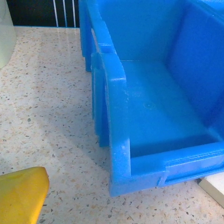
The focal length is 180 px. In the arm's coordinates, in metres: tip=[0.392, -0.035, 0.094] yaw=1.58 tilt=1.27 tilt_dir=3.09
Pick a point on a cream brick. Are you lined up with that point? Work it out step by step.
Cream brick: at (216, 192)
Spot straight below the gripper: (120, 222)
Offset right in the image ≈ 0.089 m
Offset up in the image ≈ 0.027 m
Image right, in the arm's axes = (cos(yaw), sin(yaw)) = (cos(1.58), sin(1.58)) = (-0.009, 1.000)
Image up, in the arm's axes = (-sin(yaw), cos(yaw)) = (-1.000, -0.009)
Move = offset right * image right + offset up * image up = 0.089 * (-0.009, 1.000) + 0.027 * (-1.000, -0.009) = (-0.028, 0.089) m
Target = tip + move = (0.392, -0.035) + (-0.028, 0.089) = (0.364, 0.054) m
Length of the move = sqrt((-0.028)^2 + 0.089^2) = 0.093 m
Lined up (within 0.02 m)? 0.093 >= 0.02, so no
